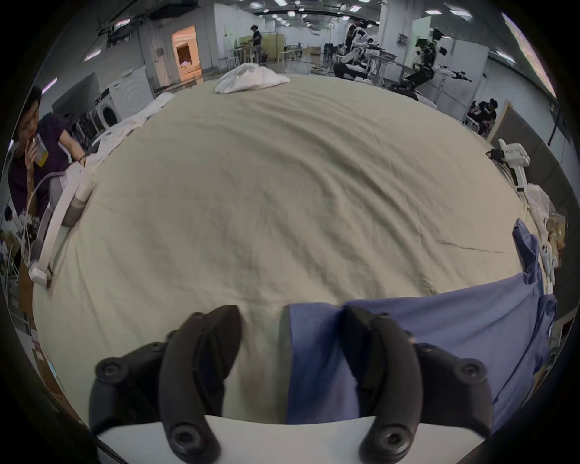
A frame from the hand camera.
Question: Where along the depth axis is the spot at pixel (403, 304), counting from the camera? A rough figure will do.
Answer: About 11cm

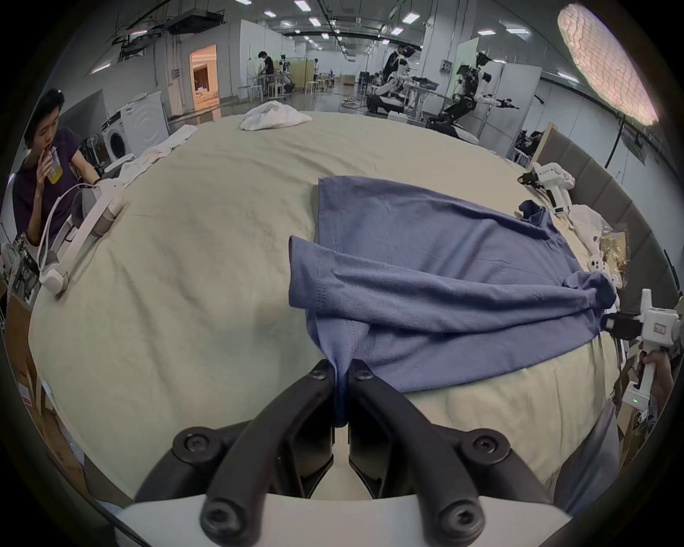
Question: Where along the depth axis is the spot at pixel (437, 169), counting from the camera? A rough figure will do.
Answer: About 40cm

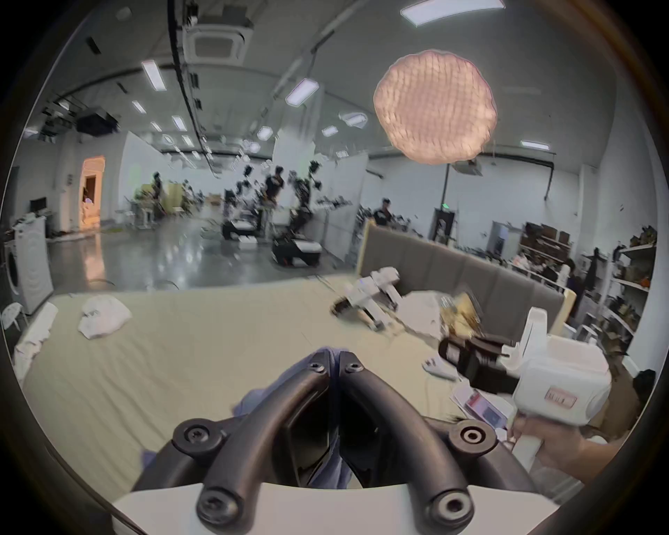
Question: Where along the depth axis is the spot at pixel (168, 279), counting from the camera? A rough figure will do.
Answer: About 165cm

